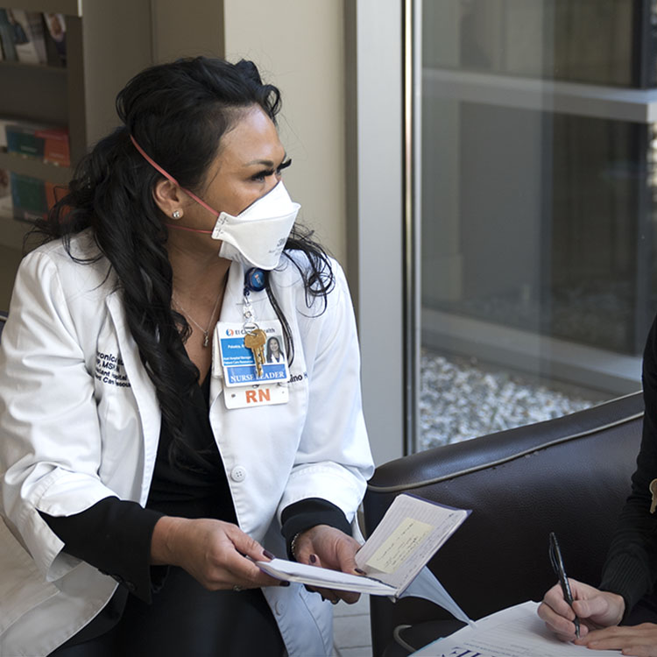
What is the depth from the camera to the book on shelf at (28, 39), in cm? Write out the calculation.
Opposite edges: (21, 10), (36, 64)
Real span across the view ≈ 18.9 cm
Span in pixels = sqrt((36 - 21)^2 + (64 - 10)^2) = 56 px
Focal length ≈ 1020 px
Depth = focal length * real span / span in pixels = 1020 * 18.9 / 56 = 344.2 cm
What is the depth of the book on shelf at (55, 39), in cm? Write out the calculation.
Opposite edges: (52, 13), (60, 65)
Real span across the view ≈ 17.5 cm
Span in pixels = sqrt((60 - 52)^2 + (65 - 13)^2) = 53 px
Depth = focal length * real span / span in pixels = 1020 * 17.5 / 53 = 336.8 cm
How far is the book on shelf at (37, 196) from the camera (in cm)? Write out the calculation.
Opposite edges: (10, 191), (66, 191)
Real span across the view ≈ 20.0 cm
Span in pixels = 66 - 10 = 56 px
Depth = focal length * real span / span in pixels = 1020 * 20.0 / 56 = 364.3 cm
